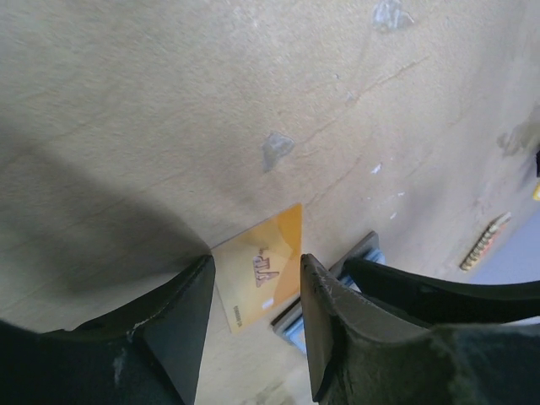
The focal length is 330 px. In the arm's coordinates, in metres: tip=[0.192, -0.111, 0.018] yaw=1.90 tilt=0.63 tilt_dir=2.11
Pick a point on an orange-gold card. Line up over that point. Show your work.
Orange-gold card: at (257, 263)
Where the gripper would land: (240, 242)
Gap right in the image ≈ 0.010 m
Gap up in the image ≈ -0.023 m
Image right, in the arm's axes = (cos(yaw), sin(yaw)) = (cos(1.90), sin(1.90)) = (-0.323, 0.946)
Image up, in the arm's axes = (-sin(yaw), cos(yaw)) = (-0.946, -0.323)
Move = gap right * image right + gap up * image up = 0.010 * (-0.323, 0.946) + (-0.023) * (-0.946, -0.323) = (0.019, 0.017) m
Target = tip + move = (0.192, -0.111) + (0.019, 0.017) = (0.211, -0.094) m
Distance to move = sqrt(0.019^2 + 0.017^2) = 0.025 m
Lined up to begin with (within 0.02 m)? 0.025 >= 0.02, so no
